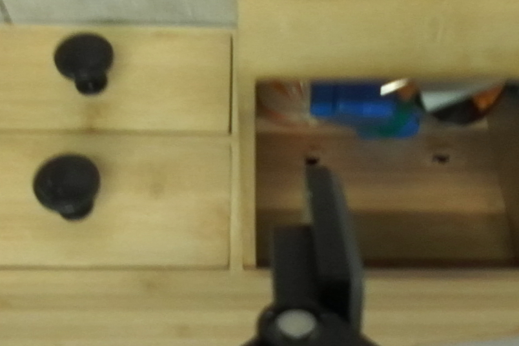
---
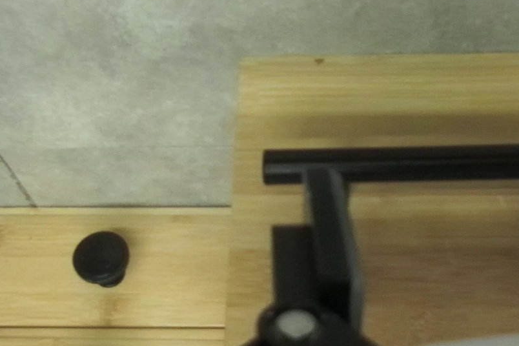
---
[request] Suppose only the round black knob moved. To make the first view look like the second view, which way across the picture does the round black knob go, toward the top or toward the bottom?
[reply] Toward the bottom
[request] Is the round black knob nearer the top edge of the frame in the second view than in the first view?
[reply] No
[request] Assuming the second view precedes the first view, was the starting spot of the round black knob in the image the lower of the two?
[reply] Yes
